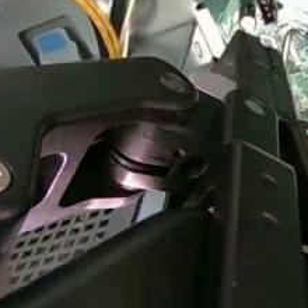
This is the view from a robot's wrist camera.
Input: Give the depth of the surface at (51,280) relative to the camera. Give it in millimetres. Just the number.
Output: 70
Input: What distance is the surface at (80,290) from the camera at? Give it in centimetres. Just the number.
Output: 6.9
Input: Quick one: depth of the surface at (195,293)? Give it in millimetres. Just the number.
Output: 76
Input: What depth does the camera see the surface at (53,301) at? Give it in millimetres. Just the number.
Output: 67
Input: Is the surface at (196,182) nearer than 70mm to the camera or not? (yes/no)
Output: No.
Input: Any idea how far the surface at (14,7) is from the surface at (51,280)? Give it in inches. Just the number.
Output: 7.3
